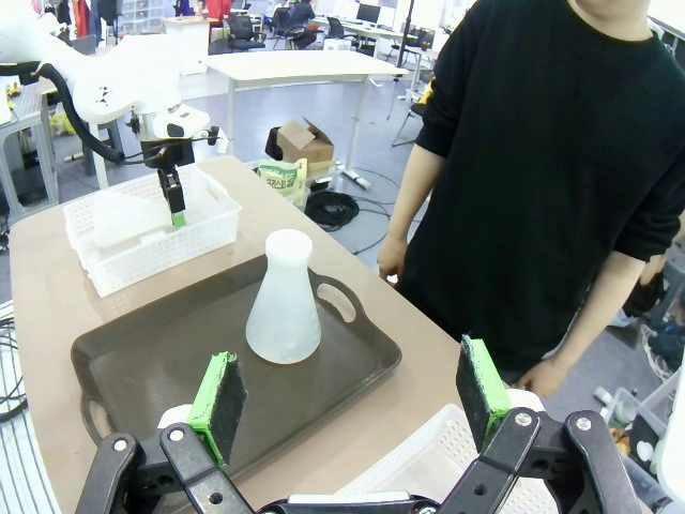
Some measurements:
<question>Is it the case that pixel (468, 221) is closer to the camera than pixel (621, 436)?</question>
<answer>yes</answer>
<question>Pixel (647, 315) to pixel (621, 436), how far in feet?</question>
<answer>3.1 feet</answer>
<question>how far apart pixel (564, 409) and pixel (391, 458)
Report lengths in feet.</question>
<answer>5.4 feet</answer>
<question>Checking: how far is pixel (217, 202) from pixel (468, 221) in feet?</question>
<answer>1.5 feet</answer>
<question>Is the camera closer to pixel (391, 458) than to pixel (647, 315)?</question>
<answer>yes</answer>
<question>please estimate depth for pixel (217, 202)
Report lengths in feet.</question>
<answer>2.3 feet</answer>
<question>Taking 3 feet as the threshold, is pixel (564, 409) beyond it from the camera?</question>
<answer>yes</answer>
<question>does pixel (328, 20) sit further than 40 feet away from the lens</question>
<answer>no</answer>
